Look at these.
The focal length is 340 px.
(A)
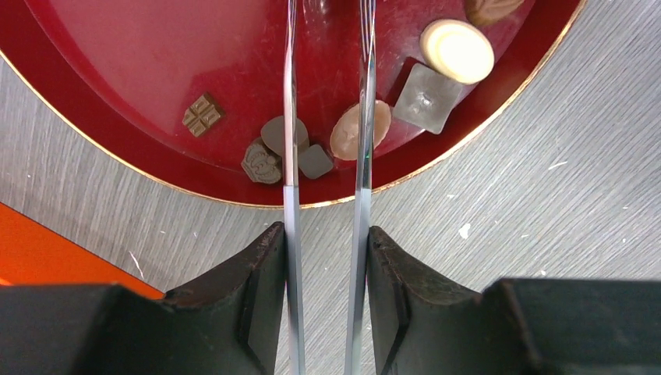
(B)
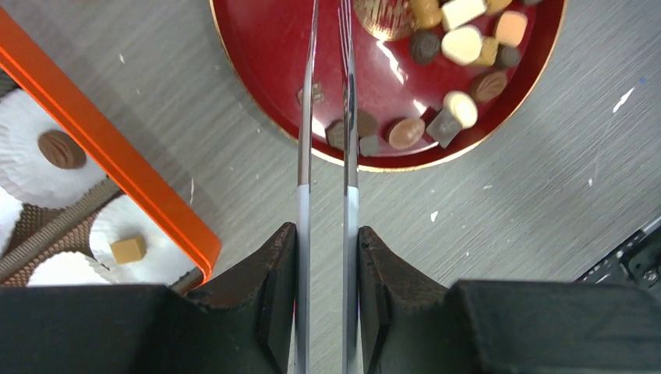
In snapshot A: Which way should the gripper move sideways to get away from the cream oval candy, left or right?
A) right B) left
B) left

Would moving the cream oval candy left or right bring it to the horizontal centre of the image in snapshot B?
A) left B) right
A) left

